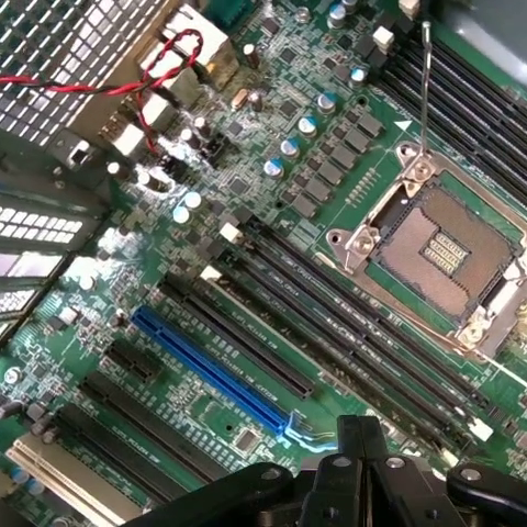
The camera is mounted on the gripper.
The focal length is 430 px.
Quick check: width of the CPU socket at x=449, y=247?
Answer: 5.7 cm.
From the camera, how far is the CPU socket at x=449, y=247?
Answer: 21.7 cm.
